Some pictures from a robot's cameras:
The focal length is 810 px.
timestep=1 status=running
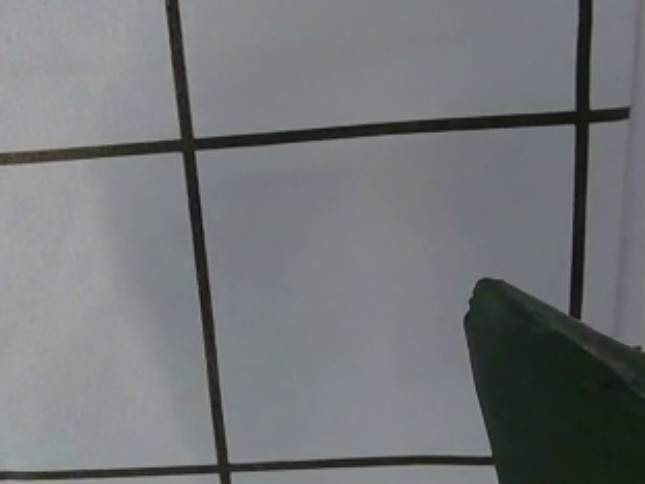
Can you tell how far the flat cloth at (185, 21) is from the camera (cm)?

16.5 cm.

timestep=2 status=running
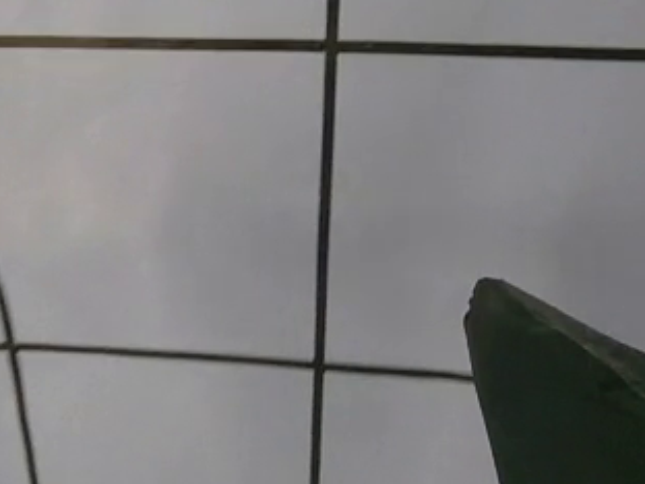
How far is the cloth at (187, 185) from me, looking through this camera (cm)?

About 19.5 cm from the camera.

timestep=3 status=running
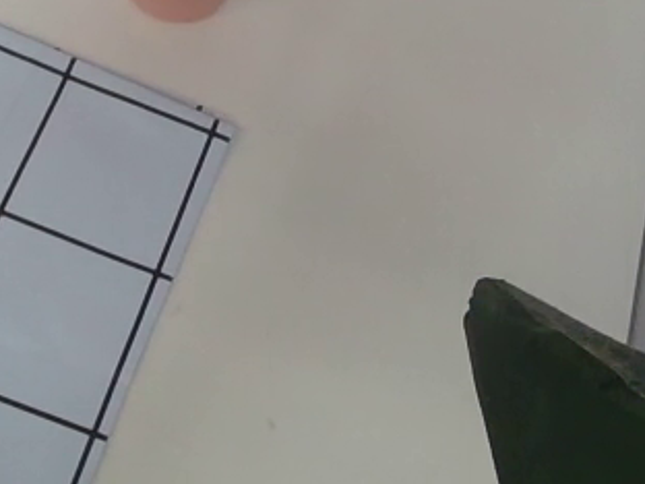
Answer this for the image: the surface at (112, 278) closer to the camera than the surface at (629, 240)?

Yes.

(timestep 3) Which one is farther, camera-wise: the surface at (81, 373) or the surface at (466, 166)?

That's the surface at (466, 166).

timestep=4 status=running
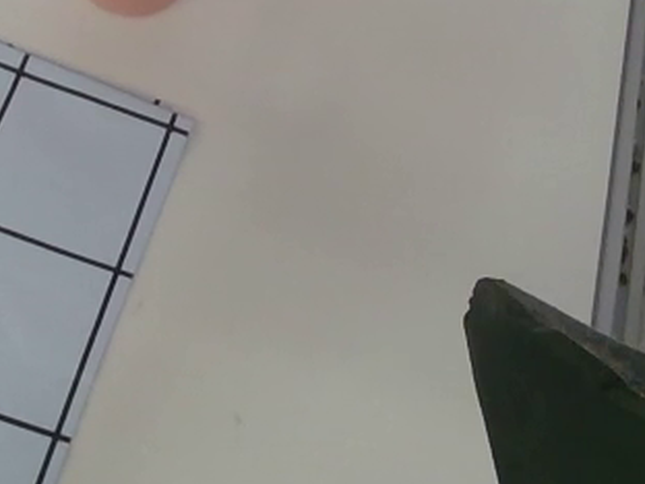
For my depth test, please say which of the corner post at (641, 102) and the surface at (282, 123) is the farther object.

Looks like the corner post at (641, 102).

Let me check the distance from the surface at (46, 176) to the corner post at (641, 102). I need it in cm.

Somewhere around 40.1 cm.

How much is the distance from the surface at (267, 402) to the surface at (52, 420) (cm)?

Somewhere around 10.2 cm.

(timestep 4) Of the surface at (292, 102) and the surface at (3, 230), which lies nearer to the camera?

The surface at (3, 230) is closest.

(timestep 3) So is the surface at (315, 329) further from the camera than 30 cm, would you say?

Yes.

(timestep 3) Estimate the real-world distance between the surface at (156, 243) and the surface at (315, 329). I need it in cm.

Best guess: 9.2 cm.

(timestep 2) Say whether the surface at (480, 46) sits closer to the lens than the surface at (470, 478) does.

Yes.

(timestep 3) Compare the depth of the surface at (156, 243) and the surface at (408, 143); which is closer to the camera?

The surface at (156, 243), it seems.

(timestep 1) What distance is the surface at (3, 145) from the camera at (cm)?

17.2 cm.

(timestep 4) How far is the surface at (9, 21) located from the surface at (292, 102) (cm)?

Somewhere around 16.0 cm.

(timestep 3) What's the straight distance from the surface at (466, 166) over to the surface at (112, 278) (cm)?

approx 21.4 cm

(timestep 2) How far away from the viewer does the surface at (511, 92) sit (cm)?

Roughly 18.2 cm from the viewpoint.

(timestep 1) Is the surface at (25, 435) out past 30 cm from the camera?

No.

